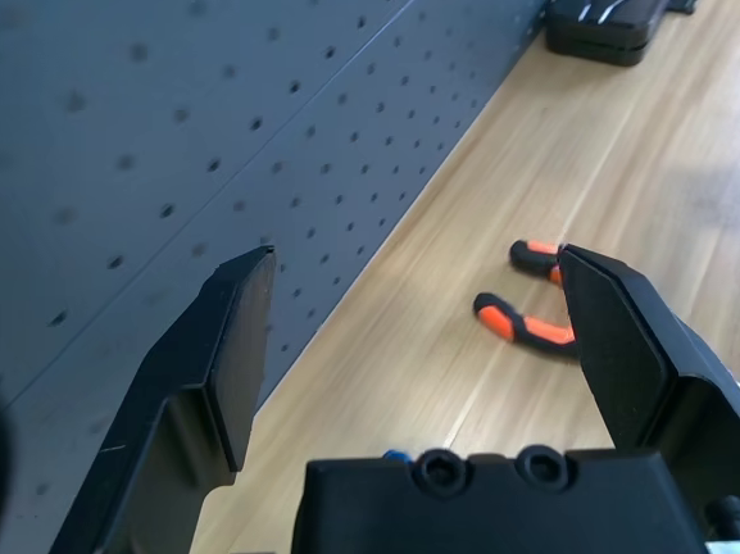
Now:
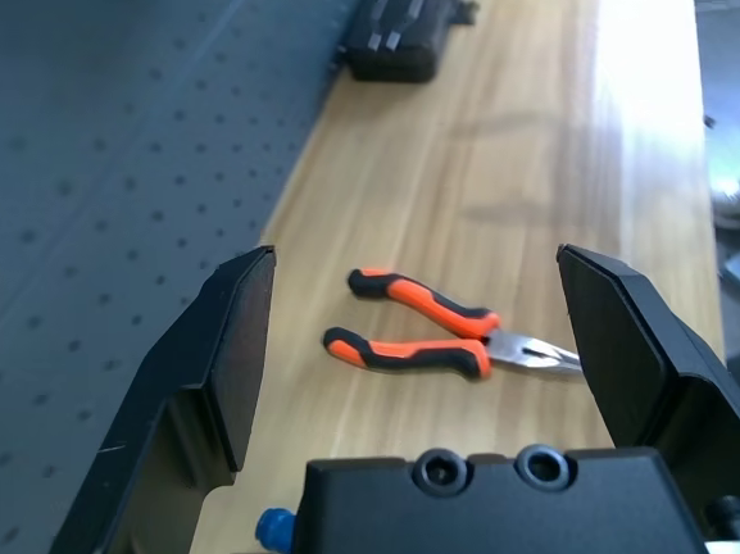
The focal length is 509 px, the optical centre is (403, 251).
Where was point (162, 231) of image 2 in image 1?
[357, 152]
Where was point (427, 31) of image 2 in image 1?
[643, 10]
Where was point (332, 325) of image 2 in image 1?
[486, 289]
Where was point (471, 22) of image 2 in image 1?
[689, 10]
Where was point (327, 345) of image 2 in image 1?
[477, 308]
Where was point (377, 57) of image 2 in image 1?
[580, 28]
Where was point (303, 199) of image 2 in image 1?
[474, 158]
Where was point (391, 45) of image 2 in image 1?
[599, 18]
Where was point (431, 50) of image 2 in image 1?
[644, 32]
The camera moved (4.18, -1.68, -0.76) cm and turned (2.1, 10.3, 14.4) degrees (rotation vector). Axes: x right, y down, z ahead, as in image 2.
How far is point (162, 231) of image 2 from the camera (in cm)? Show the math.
In image 1: (357, 152)
Lens distortion: small
With the camera's turn undone = (357, 152) rotated by (-2.1, -10.3, -14.4) degrees = (242, 194)
Disparity in x = 242 − 162 = 80 px
Pixels from centre = 242 − 403 = -161 px
Depth = (focal length × move right − pixels from centre × move ahead) / disparity = (509 × 4.18 − (-161) × (-0.76)) / 80 = (2127.62 − 122.36) / 80 = 2005.26 / 80 = 25.1 cm
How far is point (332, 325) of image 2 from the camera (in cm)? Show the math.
In image 1: (486, 289)
Lens distortion: small
With the camera's turn undone = (486, 289) rotated by (-2.1, -10.3, -14.4) degrees = (404, 297)
Disparity in x = 404 − 332 = 72 px
Pixels from centre = 404 − 403 = 1 px
Depth = (focal length × move right − pixels from centre × move ahead) / disparity = (509 × 4.18 − 1 × (-0.76)) / 72 = (2127.62 − (-0.76)) / 72 = 2128.38 / 72 = 29.6 cm
